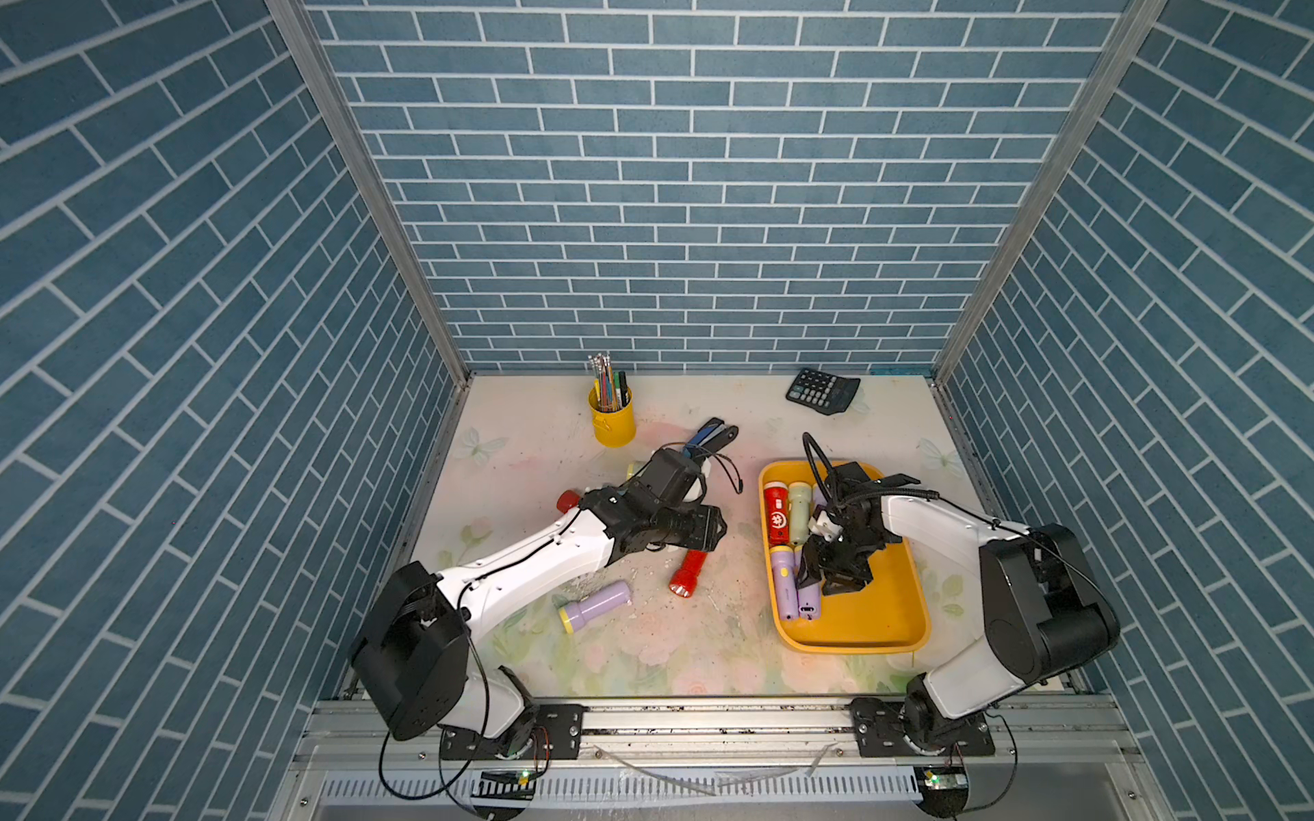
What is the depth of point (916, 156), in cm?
89.0
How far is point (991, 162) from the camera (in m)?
0.901
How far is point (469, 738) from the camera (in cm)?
74.1
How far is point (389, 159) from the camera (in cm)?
88.5
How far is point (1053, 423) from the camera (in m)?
0.905
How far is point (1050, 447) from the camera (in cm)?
90.9
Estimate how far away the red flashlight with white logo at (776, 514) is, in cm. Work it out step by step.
Edge pixels: (776, 483), (776, 545)
Physical size: about 12.4 cm
Size in pixels = 545 - 483 = 62 px
Focal length: about 500 px
Distance = focal length * physical size / size in pixels = 500 * 12.4 / 62 = 100.0 cm
